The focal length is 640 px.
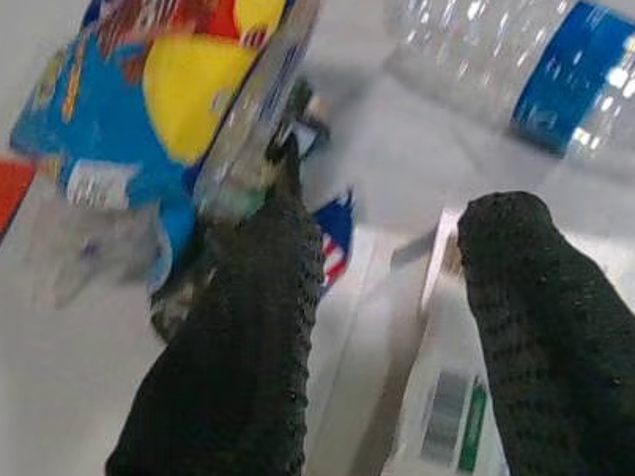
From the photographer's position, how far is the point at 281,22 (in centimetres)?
15.2

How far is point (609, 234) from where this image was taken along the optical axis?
22.3 centimetres

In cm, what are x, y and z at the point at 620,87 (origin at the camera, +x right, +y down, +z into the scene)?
(10.9, -5.4, 22.1)

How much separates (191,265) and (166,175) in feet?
0.107

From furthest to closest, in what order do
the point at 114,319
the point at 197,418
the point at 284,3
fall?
the point at 114,319, the point at 284,3, the point at 197,418

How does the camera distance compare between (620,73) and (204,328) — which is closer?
(204,328)

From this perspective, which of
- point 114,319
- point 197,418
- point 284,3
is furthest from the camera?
point 114,319

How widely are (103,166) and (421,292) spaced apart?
110mm

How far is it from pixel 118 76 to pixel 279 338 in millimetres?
132

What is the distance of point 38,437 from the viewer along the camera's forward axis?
0.196 metres

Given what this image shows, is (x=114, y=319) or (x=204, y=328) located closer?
(x=204, y=328)

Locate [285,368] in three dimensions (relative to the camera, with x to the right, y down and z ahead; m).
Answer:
(-0.003, 0.014, 0.067)

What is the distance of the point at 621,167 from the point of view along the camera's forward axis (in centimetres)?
23.1

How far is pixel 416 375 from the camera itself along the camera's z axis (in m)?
0.189

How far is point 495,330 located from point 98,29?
6.40 inches

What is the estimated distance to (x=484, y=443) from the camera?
0.569 ft

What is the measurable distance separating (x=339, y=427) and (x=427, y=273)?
0.059 m

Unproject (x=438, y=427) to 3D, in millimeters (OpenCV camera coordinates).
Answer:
(33, 52, 177)

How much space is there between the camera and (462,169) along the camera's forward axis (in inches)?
9.96

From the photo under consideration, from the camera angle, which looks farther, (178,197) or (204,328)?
(178,197)

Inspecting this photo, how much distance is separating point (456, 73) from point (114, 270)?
0.528 ft

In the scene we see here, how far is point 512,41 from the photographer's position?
9.51 inches

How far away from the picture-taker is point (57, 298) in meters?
0.223
